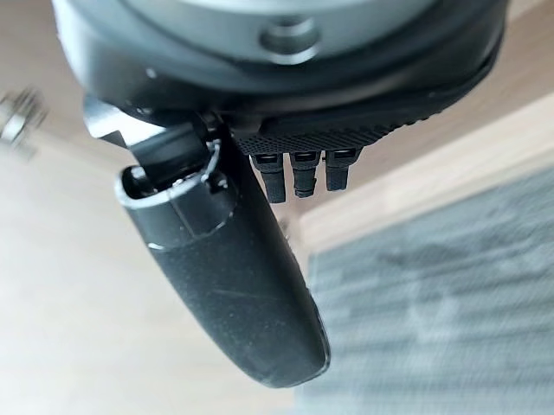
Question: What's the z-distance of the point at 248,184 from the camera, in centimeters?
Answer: 6.9 cm.

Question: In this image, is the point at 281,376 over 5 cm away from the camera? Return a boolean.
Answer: True

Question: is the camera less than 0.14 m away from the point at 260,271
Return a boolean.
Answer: True

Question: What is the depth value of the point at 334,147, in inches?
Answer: 3.3 in.

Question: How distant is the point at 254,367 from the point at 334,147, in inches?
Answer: 3.1 in.

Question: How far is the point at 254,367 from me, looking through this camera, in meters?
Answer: 0.089 m.

